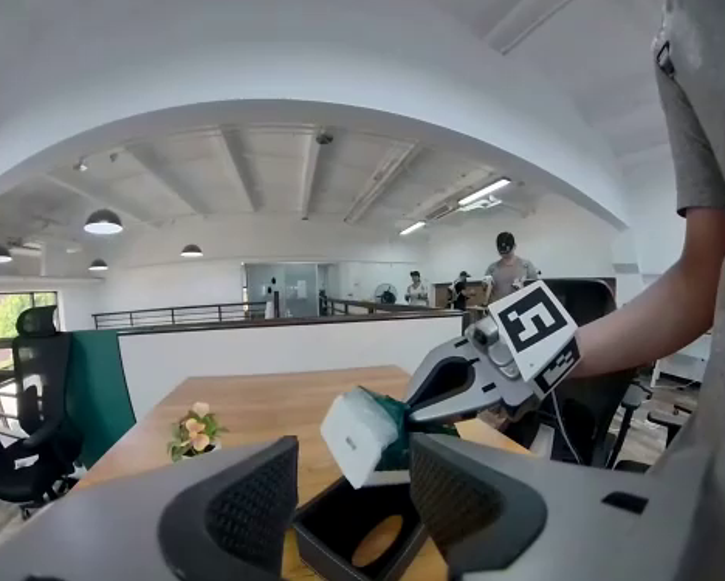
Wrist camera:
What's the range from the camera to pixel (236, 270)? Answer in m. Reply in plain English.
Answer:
I'd say 5.48 m.
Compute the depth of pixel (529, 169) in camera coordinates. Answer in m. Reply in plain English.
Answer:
Close to 1.75 m.
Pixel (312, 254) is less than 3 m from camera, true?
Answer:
no
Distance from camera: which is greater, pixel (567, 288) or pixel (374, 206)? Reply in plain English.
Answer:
Pixel (374, 206), it's more distant.
